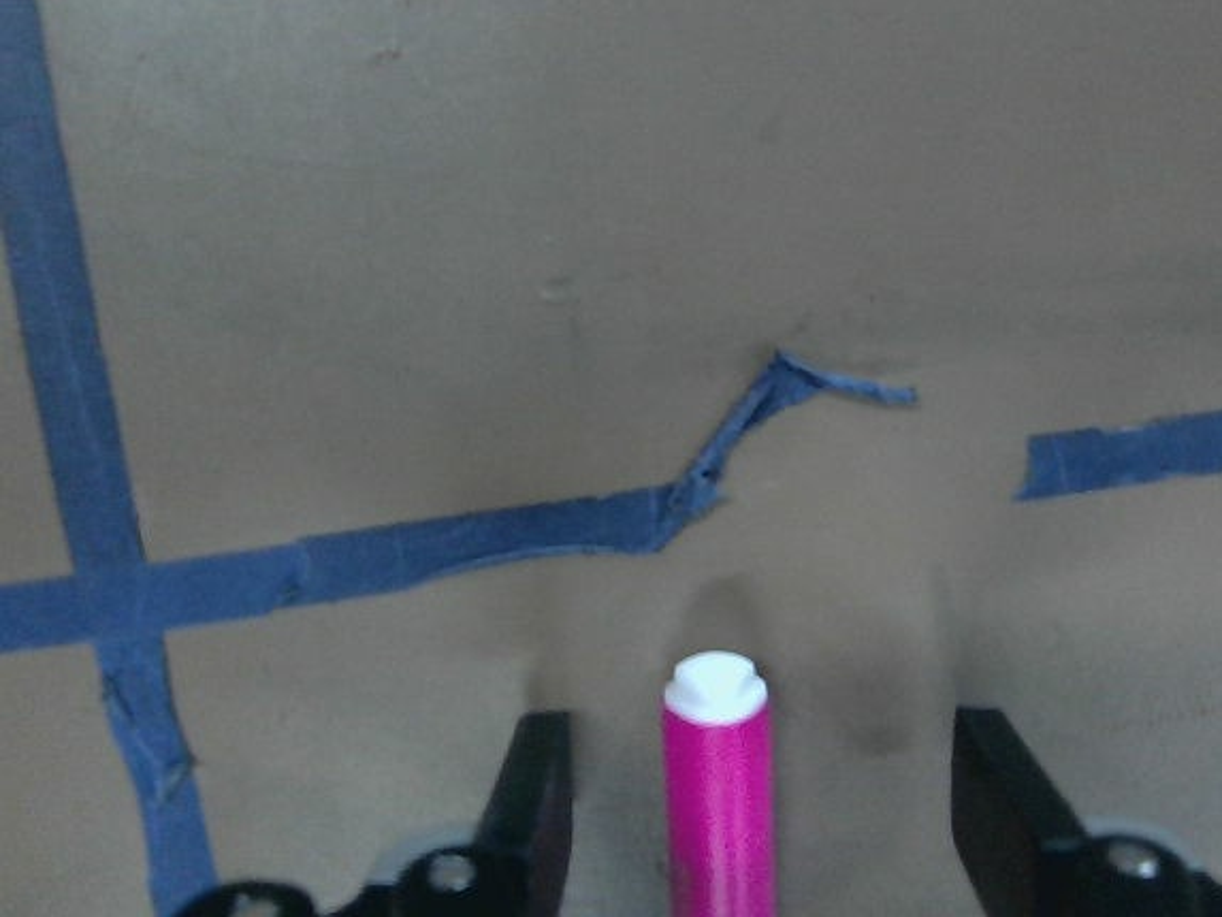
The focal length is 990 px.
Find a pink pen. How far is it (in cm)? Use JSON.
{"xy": [717, 730], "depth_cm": 13.9}
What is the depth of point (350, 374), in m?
0.140
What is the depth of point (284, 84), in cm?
13.4
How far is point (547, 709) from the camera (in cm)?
15.0
